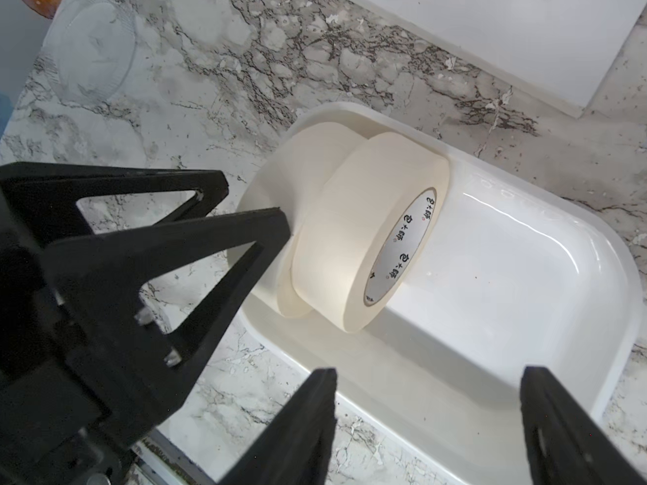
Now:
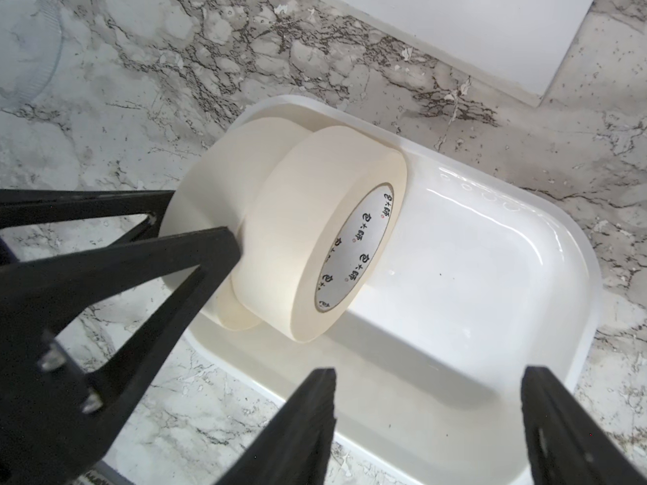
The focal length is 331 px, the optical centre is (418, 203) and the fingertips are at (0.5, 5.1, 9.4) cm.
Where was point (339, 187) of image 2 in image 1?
[394, 191]
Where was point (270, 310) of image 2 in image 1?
[324, 300]
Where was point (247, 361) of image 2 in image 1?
[294, 347]
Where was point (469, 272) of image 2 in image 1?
[505, 278]
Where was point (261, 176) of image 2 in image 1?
[323, 178]
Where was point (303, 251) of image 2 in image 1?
[360, 248]
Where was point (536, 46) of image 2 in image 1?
[580, 59]
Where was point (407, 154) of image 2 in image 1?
[451, 161]
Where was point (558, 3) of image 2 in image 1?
[605, 17]
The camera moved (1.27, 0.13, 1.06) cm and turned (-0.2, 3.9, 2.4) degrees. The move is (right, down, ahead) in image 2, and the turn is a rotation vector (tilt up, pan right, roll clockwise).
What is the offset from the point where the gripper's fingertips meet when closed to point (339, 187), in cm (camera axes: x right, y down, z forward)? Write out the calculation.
Match in image 1: (394, 191)
Lens distortion: small
With the camera's turn undone = (394, 191) rotated by (0.2, -3.9, -2.4) degrees = (371, 191)
Shift in x = 371 - 339 = 32 px
Pixels from centre = 371 - 418 = -47 px
Depth = (focal length * move right - pixels from centre * move ahead) / shift = (331 * 1.27 - (-47) * 1.06) / 32 = (420.37 - (-49.82)) / 32 = 470.19 / 32 = 14.7 cm
Right of the camera = (x - centre x) * depth / focal length = (339 - 418) * 14.7 / 331 = -3.5 cm
Down from the camera = (y - centre y) * depth / focal length = (187 - 203) * 14.7 / 331 = -0.7 cm
From the fingertips = (right, down, depth) - fingertips = (-3.5, -0.7, 14.7) - (0.5, 5.1, 9.4) = (-4.0, -5.8, 5.3) cm
Between the fingers? no
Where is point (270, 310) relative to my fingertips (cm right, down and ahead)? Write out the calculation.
Match in image 1: (324, 300)
Lens distortion: small
With the camera's turn undone = (324, 300) rotated by (0.2, -3.9, -2.4) degrees = (304, 305)
Shift in x = 304 - 270 = 34 px
Pixels from centre = 304 - 418 = -114 px
Depth = (focal length * move right - pixels from centre * move ahead) / shift = (331 * 1.27 - (-114) * 1.06) / 34 = (420.37 - (-120.84)) / 34 = 541.21 / 34 = 15.9 cm
Right of the camera: about -7.2 cm
Down from the camera: about 4.8 cm
From the fingertips = (right, down, depth) - fingertips = (-7.2, 4.8, 15.9) - (0.5, 5.1, 9.4) = (-7.7, -0.3, 6.5) cm
Between the fingers? no
